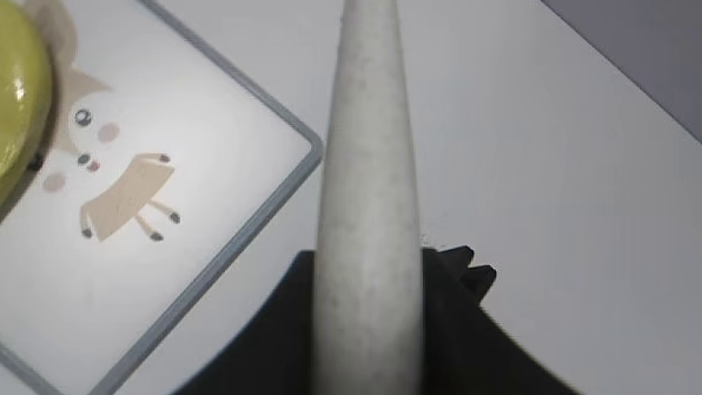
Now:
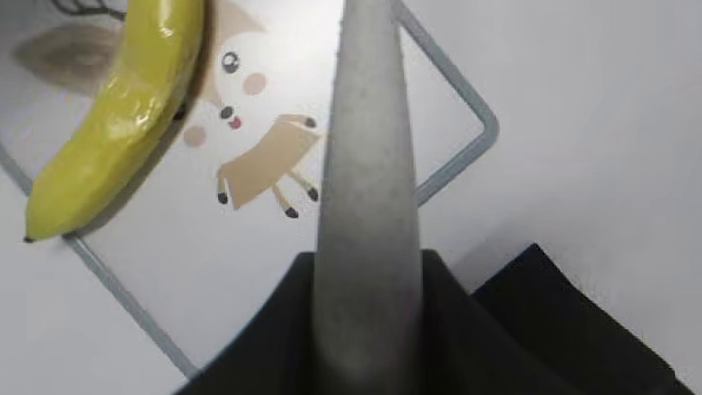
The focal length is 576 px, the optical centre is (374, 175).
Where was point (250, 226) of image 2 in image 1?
[116, 257]
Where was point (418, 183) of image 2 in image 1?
[264, 193]
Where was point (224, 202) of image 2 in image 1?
[89, 236]
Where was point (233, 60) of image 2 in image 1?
[86, 116]
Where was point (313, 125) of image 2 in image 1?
[168, 160]
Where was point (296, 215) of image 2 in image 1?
[160, 238]
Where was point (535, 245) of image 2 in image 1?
hidden
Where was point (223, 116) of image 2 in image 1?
[80, 162]
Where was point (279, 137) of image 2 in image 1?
[136, 174]
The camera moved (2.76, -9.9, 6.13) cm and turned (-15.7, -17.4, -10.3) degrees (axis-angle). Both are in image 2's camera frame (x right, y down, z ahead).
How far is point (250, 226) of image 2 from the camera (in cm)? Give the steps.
In image 1: (116, 257)
Lens distortion: small
With the camera's turn undone = (116, 257) rotated by (15.7, 17.4, 10.3) degrees = (309, 69)
Parallax in y = 69 - 226 = -157 px
Pixels from centre = 69 - 175 = -106 px
Depth = (focal length * move down - pixels from centre * move ahead) / parallax = (576 * (-9.9) - (-106) * 6.13) / (-157) = (-5702.4 - (-649.78)) / (-157) = -5052.62 / (-157) = 32.2 cm
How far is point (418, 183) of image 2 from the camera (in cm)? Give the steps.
In image 1: (264, 193)
Lens distortion: small
With the camera's turn undone = (264, 193) rotated by (15.7, 17.4, 10.3) degrees = (453, 28)
Parallax in y = 28 - 183 = -155 px
Pixels from centre = 28 - 175 = -147 px
Depth = (focal length * move down - pixels from centre * move ahead) / parallax = (576 * (-9.9) - (-147) * 6.13) / (-155) = (-5702.4 - (-901.11)) / (-155) = -4801.29 / (-155) = 31.0 cm
